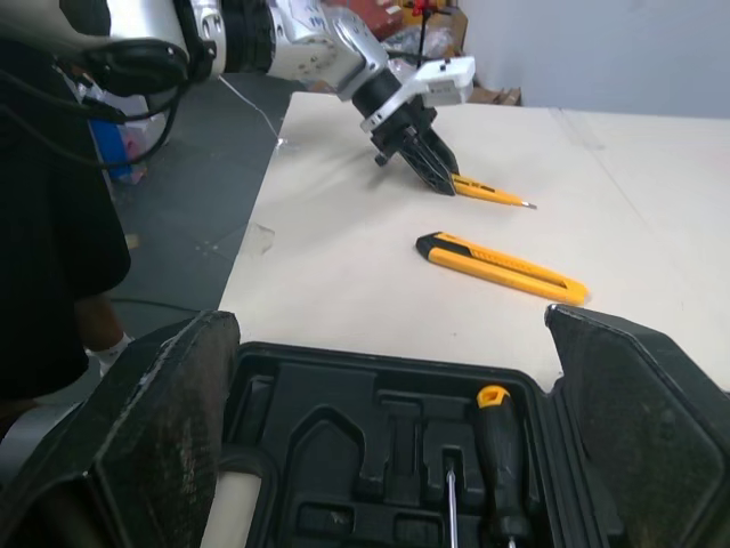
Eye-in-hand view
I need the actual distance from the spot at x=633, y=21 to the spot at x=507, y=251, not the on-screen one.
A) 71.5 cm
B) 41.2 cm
A)
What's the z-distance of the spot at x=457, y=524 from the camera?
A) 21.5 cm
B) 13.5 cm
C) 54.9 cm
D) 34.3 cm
A)
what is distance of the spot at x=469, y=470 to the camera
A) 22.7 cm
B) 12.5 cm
A)
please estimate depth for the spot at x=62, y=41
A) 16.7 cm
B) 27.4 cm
B)
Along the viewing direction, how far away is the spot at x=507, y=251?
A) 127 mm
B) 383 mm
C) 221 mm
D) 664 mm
B)
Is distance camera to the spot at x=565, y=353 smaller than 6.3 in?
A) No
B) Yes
B)
